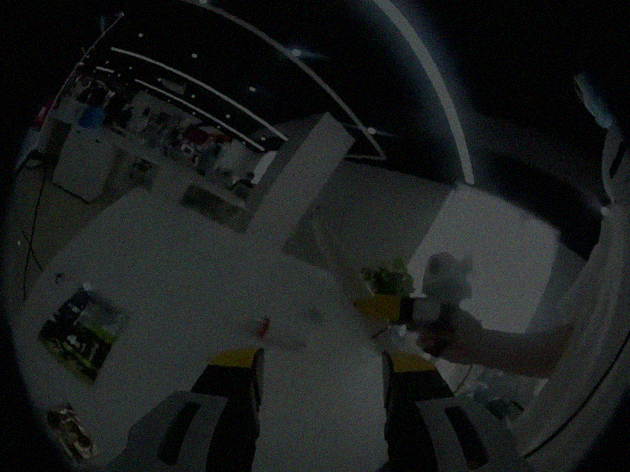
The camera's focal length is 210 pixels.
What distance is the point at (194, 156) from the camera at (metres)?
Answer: 3.62 m.
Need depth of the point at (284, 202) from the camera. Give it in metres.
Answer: 2.74 m.
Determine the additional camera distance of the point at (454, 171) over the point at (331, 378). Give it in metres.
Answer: 2.02 m.
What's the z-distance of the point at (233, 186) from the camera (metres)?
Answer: 3.69 m.
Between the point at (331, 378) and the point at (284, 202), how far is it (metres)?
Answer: 2.60 m.
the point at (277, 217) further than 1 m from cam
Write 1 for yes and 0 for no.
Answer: 1
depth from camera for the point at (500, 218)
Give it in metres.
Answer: 1.92 m.
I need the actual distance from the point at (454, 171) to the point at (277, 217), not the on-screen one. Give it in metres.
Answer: 2.66 m.
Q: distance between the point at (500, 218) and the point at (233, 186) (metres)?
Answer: 4.50 m.
